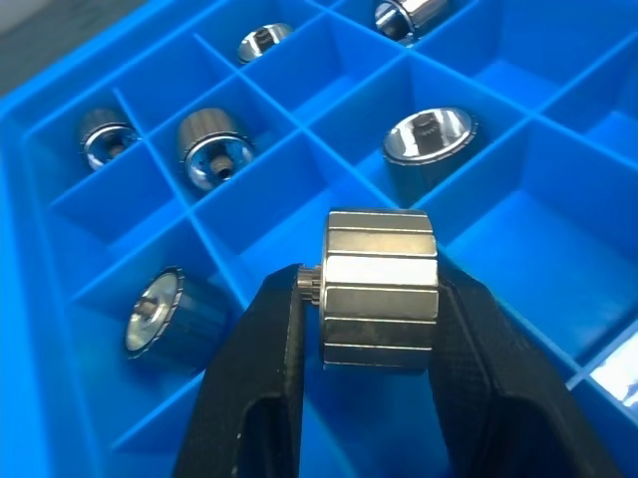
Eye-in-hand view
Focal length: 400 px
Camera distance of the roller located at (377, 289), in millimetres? Estimated at 76 mm.
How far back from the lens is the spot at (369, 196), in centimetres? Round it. I'd say 13 cm.
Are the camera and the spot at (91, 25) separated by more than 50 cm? Nope.
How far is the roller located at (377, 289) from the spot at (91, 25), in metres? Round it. approx 0.41 m
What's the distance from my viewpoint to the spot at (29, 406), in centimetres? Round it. It's 9 cm away.
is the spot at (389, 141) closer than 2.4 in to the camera Nope.
